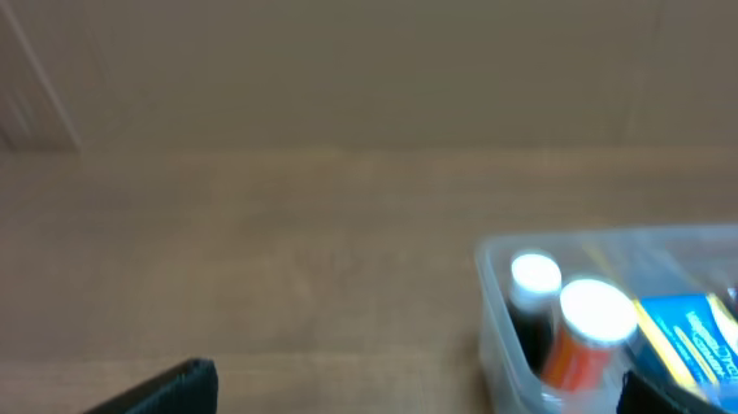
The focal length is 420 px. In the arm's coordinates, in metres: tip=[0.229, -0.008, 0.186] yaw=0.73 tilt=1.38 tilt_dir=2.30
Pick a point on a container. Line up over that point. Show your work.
Container: at (689, 258)
Spot straight below the gripper: below the picture
Offset right in the picture ≈ 0.212 m
Offset up in the picture ≈ 0.192 m
Picture right, in the arm's axes = (cos(yaw), sin(yaw)) = (cos(0.73), sin(0.73)) = (0.745, 0.667)
Picture up, in the arm's axes = (-sin(yaw), cos(yaw)) = (-0.667, 0.745)
Move = offset right × picture right + offset up × picture up = 0.212 × (0.745, 0.667) + 0.192 × (-0.667, 0.745) = (0.030, 0.284) m
New position = tip + move = (0.229, -0.008) + (0.030, 0.284) = (0.259, 0.276) m
Length of the move = √(0.030² + 0.284²) = 0.286 m
Already lined up (within 0.02 m)? 0.286 ≥ 0.02, so no
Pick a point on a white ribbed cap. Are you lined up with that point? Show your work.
White ribbed cap: at (535, 271)
Spot straight below the gripper: below the picture
Offset right in the picture ≈ 0.072 m
Offset up in the picture ≈ 0.129 m
Picture right, in the arm's axes = (cos(yaw), sin(yaw)) = (cos(0.73), sin(0.73)) = (0.745, 0.667)
Picture up, in the arm's axes = (-sin(yaw), cos(yaw)) = (-0.667, 0.745)
Move = offset right × picture right + offset up × picture up = 0.072 × (0.745, 0.667) + 0.129 × (-0.667, 0.745) = (-0.032, 0.144) m
New position = tip + move = (0.229, -0.008) + (-0.032, 0.144) = (0.197, 0.136) m
Length of the move = √((-0.032)² + 0.144²) = 0.148 m
Lined up (within 0.02 m)? 0.148 ≥ 0.02, so no
